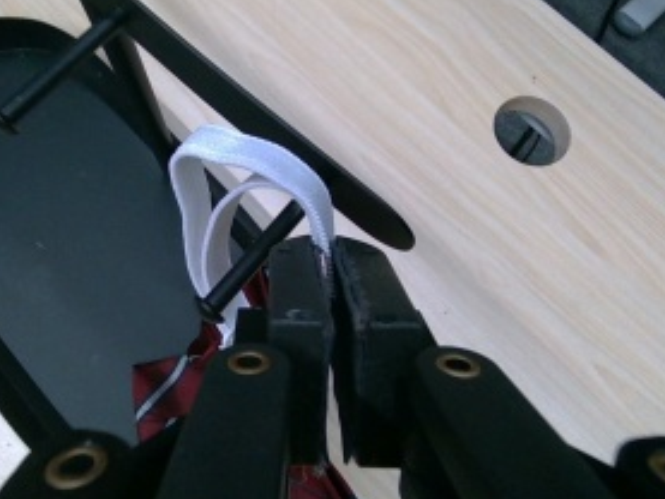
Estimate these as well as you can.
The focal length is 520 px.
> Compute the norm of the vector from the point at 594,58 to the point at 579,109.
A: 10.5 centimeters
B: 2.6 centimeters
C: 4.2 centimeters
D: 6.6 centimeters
C
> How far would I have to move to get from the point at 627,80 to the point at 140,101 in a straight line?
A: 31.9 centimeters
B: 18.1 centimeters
A
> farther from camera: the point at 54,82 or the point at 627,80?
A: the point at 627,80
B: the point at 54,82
A
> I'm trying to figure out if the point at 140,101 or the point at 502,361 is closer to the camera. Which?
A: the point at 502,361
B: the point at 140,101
B
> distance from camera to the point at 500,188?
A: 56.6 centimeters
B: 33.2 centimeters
B
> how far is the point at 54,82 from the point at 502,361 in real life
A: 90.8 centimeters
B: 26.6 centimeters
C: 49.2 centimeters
B
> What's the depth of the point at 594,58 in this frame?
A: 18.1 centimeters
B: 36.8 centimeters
B
